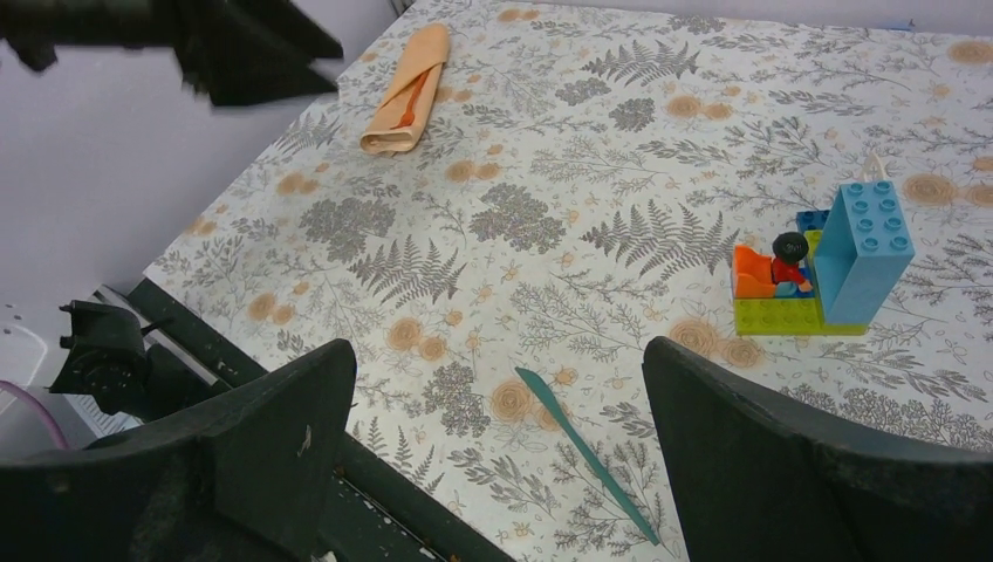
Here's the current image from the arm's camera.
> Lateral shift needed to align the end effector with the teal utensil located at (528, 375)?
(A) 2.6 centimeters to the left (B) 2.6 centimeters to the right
(B) 2.6 centimeters to the right
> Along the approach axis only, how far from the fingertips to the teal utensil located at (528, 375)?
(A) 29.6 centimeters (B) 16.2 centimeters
(B) 16.2 centimeters
